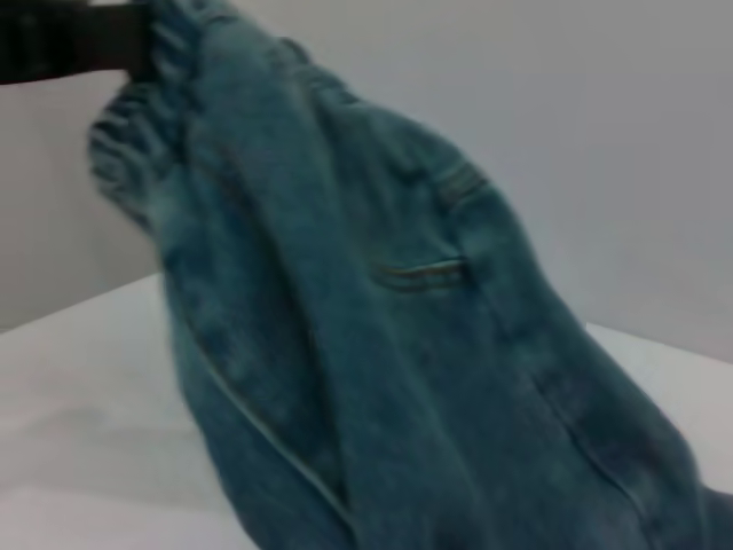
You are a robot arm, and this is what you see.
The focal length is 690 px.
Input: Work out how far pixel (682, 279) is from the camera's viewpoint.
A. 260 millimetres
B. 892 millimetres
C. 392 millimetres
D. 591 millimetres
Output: C. 392 millimetres
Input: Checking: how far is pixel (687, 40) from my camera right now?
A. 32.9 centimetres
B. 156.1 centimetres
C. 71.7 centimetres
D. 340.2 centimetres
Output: A. 32.9 centimetres
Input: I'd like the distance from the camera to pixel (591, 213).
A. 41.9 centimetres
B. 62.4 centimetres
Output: A. 41.9 centimetres
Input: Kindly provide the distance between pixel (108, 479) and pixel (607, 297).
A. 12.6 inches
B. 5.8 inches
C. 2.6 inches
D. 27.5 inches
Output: A. 12.6 inches
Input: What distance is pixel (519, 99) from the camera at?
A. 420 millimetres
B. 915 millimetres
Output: A. 420 millimetres
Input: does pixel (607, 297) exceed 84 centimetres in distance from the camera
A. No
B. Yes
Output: A. No
